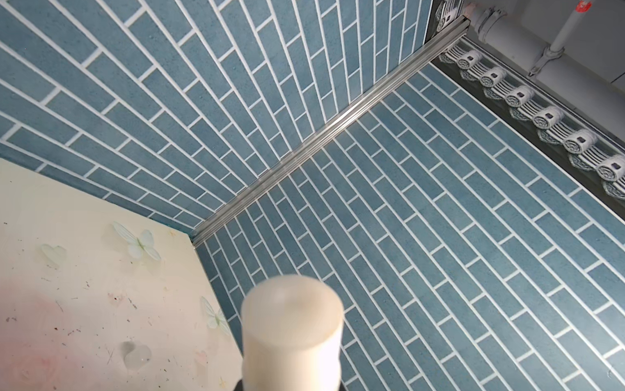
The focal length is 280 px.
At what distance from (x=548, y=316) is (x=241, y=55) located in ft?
2.515

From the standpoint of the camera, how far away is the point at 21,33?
1.088 ft

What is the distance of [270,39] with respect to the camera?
0.544m

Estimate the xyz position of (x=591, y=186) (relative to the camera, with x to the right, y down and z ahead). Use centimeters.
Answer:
(58.5, -1.1, 65.0)

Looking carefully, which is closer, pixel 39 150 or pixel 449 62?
pixel 39 150

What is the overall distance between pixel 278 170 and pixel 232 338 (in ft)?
1.457

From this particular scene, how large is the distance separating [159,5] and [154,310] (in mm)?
449

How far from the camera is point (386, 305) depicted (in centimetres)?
64.8

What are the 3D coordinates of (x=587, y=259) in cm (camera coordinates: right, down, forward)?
(55.2, 12.6, 60.3)

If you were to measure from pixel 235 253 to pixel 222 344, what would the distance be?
0.257 m

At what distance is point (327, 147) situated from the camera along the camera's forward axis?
32.74 inches

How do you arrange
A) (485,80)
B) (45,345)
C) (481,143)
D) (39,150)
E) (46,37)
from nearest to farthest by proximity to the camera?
(45,345), (46,37), (39,150), (481,143), (485,80)

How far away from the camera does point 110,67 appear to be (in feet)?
1.350

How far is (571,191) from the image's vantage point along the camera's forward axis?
0.655 m

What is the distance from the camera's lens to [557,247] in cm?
62.1

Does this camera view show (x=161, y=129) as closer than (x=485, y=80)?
Yes

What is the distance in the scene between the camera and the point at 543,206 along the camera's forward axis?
0.655 metres

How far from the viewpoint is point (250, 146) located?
705 mm

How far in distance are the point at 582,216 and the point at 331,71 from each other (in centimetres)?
61.1

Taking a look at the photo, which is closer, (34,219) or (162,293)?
(34,219)

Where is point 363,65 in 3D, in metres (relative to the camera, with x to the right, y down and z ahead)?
(0.122, -0.298, 0.754)

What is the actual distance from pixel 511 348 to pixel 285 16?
2.447ft

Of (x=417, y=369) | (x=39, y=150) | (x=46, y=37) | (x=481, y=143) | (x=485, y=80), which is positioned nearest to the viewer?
(x=46, y=37)
